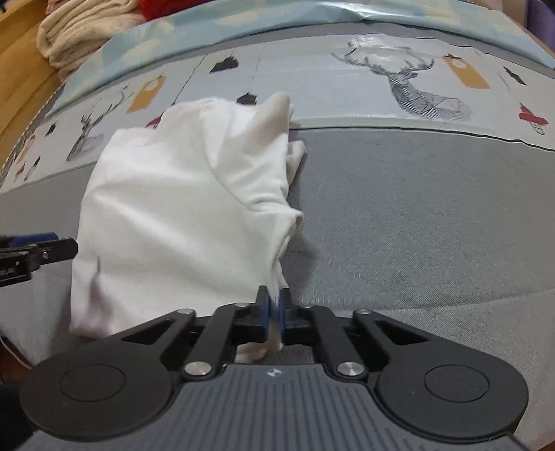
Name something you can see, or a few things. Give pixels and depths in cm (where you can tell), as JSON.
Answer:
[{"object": "deer-print band", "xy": [399, 86]}, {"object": "grey sheet", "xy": [415, 215], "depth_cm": 20.9}]

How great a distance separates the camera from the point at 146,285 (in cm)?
17.6

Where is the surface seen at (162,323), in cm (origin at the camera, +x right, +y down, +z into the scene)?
(-3.8, 3.1, 7.8)

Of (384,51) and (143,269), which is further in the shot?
(384,51)

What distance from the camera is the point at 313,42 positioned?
401mm

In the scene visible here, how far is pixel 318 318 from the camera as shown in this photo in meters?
0.089

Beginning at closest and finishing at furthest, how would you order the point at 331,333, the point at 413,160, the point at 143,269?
the point at 331,333
the point at 143,269
the point at 413,160

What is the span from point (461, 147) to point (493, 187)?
6.1 centimetres

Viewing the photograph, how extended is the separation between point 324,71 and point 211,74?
0.204m

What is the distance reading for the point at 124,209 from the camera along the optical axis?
191 millimetres

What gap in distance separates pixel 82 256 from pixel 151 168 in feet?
0.344

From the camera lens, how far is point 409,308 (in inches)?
6.88

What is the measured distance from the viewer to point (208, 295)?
0.164 meters

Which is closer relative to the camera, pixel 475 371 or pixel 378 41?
pixel 475 371

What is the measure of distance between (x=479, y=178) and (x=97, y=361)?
324mm

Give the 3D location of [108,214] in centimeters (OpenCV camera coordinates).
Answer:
(-14.5, -1.6, 19.5)

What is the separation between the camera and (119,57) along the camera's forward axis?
59.7cm

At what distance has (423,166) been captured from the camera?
0.230 meters
